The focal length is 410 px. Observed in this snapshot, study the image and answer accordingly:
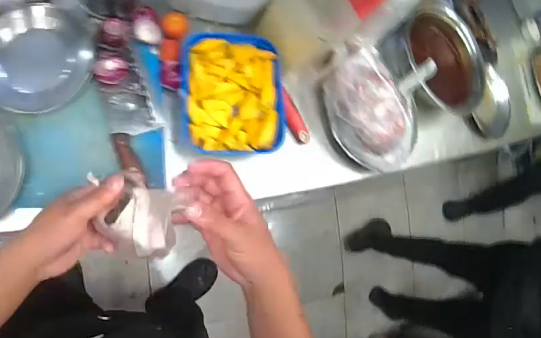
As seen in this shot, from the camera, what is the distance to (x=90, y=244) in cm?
43.6

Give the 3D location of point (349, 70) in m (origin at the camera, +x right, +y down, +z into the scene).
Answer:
(0.149, -0.171, 0.713)

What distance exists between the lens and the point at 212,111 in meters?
0.68

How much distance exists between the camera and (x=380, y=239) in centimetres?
168.7

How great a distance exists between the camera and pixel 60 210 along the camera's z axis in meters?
0.38

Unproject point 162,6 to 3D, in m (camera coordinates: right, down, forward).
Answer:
(-0.187, -0.300, 0.692)

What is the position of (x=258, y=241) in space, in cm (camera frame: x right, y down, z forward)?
(-1.1, 7.7, 43.2)

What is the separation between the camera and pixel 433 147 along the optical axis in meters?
0.89

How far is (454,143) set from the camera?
3.040 feet

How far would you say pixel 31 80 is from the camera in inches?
22.14

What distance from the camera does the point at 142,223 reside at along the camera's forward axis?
393 millimetres

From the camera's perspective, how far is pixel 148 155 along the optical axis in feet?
2.07
